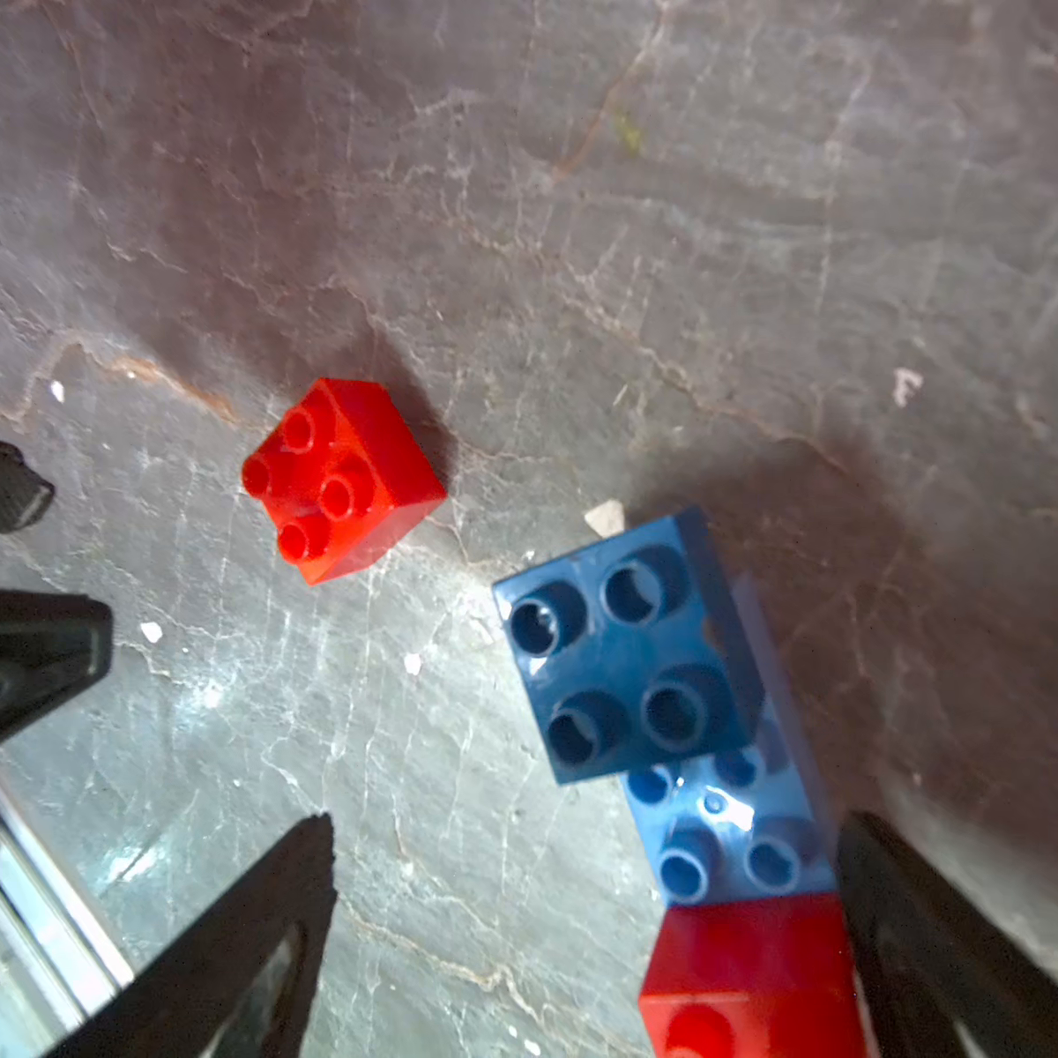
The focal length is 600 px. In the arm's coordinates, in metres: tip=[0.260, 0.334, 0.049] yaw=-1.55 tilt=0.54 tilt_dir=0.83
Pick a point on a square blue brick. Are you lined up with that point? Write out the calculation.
Square blue brick: at (620, 651)
Going straight down, the gripper lands at: (649, 754)
Gap right in the image ≈ 0.008 m, after correcting for the viewing angle (in raw pixels, the point is left of the landing spot)
Gap up in the image ≈ 0.034 m
Image right, in the arm's axes = (cos(yaw), sin(yaw)) = (cos(-1.55), sin(-1.55)) = (0.021, -1.000)
Image up, in the arm's axes = (-sin(yaw), cos(yaw)) = (1.000, 0.021)
Move = gap right * image right + gap up * image up = 0.008 * (0.021, -1.000) + 0.034 * (1.000, 0.021) = (0.034, -0.007) m
New position = tip + move = (0.260, 0.334) + (0.034, -0.007) = (0.294, 0.327) m
Distance to move = sqrt(0.034^2 + (-0.007)^2) = 0.035 m
Lined up (within 0.02 m)? 0.035 >= 0.02, so no
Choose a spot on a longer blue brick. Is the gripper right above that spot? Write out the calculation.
Longer blue brick: at (736, 828)
Going straight down, the gripper lands at: (649, 754)
Gap right in the image ≈ 0.022 m
Gap up in the image ≈ 0.003 m
Image right, in the arm's axes = (cos(yaw), sin(yaw)) = (cos(-1.55), sin(-1.55)) = (0.021, -1.000)
Image up, in the arm's axes = (-sin(yaw), cos(yaw)) = (1.000, 0.021)
Move = gap right * image right + gap up * image up = 0.022 * (0.021, -1.000) + 0.003 * (1.000, 0.021) = (0.003, -0.022) m
New position = tip + move = (0.260, 0.334) + (0.003, -0.022) = (0.263, 0.312) m
Distance to move = sqrt(0.003^2 + (-0.022)^2) = 0.022 m
Lined up (within 0.02 m)? 0.022 >= 0.02, so no
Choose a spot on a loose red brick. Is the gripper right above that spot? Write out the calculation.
Loose red brick: at (342, 480)
Going straight down, the gripper lands at: (649, 754)
Gap right in the image ≈ -0.058 m
Gap up in the image ≈ 0.054 m
Image right, in the arm's axes = (cos(yaw), sin(yaw)) = (cos(-1.55), sin(-1.55)) = (0.021, -1.000)
Image up, in the arm's axes = (-sin(yaw), cos(yaw)) = (1.000, 0.021)
Move = gap right * image right + gap up * image up = -0.058 * (0.021, -1.000) + 0.054 * (1.000, 0.021) = (0.053, 0.059) m
New position = tip + move = (0.260, 0.334) + (0.053, 0.059) = (0.313, 0.393) m
Distance to move = sqrt(0.053^2 + 0.059^2) = 0.079 m
Lined up (within 0.02 m)? 0.079 >= 0.02, so no
